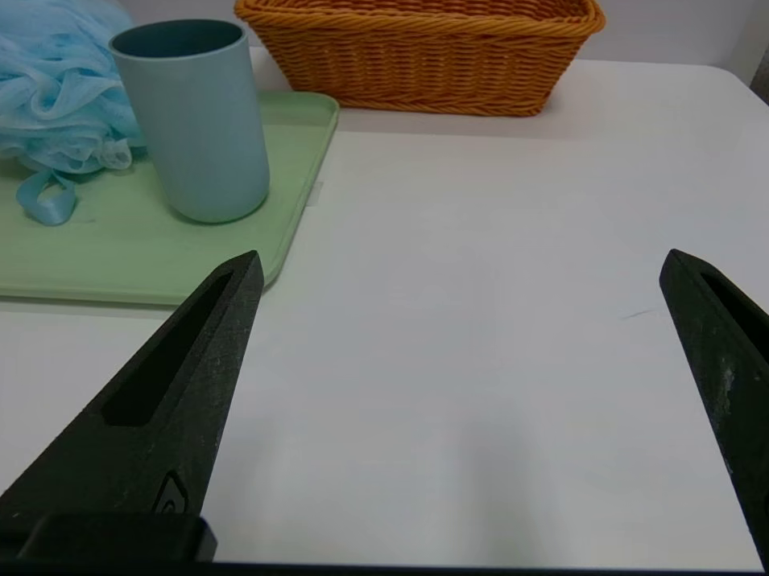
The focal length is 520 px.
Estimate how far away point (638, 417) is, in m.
0.230
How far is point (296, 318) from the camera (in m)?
0.271
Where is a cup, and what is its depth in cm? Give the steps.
Position in the image: (192, 117)
Edges: (142, 131), (260, 111)
Apparent span = sqrt((260 - 142)**2 + (131 - 111)**2) = 120 px
Real span ~ 6.4 cm
Distance = focal length * real span / apparent span = 520 * 6.4 / 120 = 27.7 cm
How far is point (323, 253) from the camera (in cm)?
31.1
